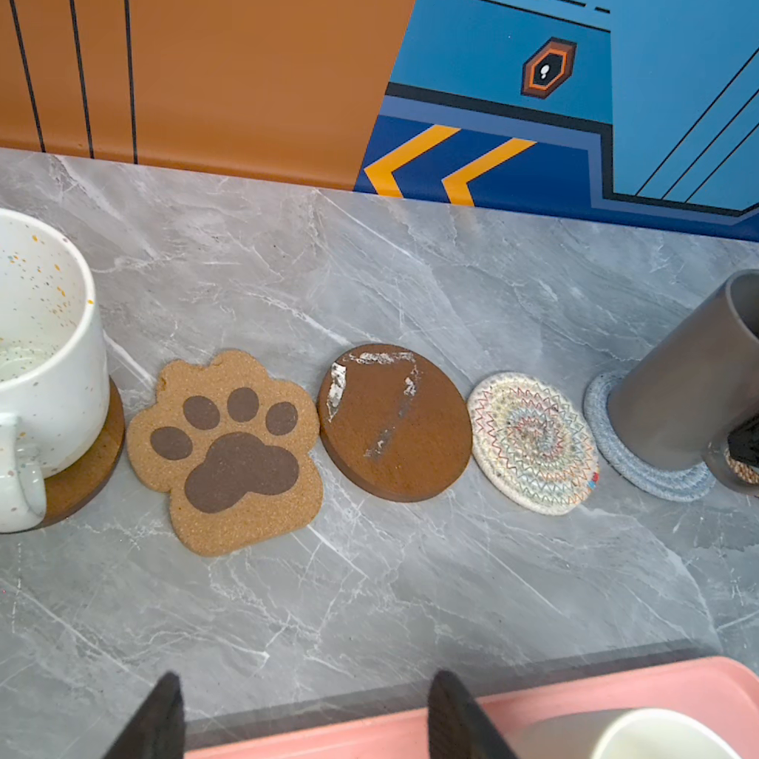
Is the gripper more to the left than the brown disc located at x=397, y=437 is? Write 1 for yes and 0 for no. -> 1
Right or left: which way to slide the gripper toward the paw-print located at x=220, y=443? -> Left
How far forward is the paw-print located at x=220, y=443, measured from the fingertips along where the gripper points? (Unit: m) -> Roughly 0.200 meters
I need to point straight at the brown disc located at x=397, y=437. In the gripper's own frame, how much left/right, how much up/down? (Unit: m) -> Right by 0.062 meters, down by 0.068 meters
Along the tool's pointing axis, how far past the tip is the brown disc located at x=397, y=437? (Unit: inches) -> Roughly 8.8 inches
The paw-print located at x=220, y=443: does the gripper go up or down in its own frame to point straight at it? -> Down
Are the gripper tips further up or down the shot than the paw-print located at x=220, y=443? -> Down
